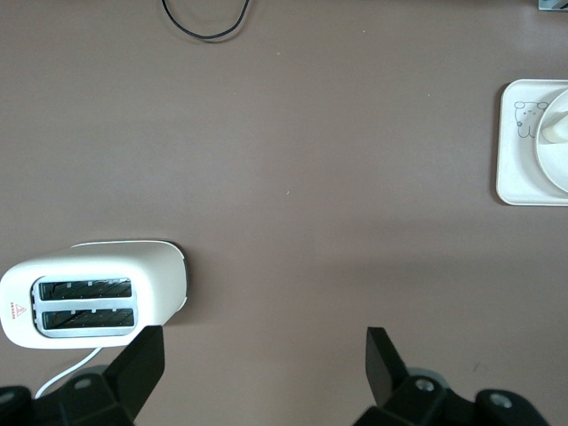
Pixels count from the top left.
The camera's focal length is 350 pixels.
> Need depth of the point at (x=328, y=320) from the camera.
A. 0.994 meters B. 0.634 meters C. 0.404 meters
B.
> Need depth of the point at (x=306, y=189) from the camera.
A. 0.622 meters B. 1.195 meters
A.
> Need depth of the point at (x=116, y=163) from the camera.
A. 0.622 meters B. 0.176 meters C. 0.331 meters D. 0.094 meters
A.
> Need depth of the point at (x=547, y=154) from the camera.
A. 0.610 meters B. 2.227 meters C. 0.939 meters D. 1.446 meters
A.
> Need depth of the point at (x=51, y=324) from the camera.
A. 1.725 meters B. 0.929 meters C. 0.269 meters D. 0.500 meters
D.
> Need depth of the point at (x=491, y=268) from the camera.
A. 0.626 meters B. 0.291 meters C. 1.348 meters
A.
